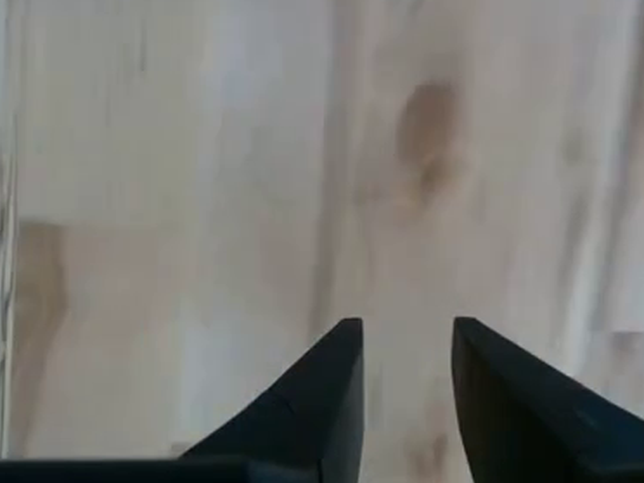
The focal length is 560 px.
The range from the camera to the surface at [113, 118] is 15.1 cm.
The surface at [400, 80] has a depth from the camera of 16.0 cm.
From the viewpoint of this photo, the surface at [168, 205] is 15.6 cm away.
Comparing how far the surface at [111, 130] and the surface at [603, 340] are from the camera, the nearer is the surface at [111, 130].
